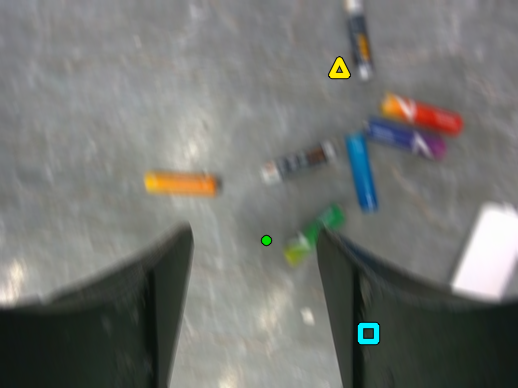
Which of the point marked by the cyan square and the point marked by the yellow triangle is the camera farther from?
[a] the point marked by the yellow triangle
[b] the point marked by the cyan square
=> a
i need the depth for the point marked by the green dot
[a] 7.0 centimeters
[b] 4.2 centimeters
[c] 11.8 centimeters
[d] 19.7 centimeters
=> d
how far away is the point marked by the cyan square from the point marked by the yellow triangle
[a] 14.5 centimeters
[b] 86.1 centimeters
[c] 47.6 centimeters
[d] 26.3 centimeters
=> a
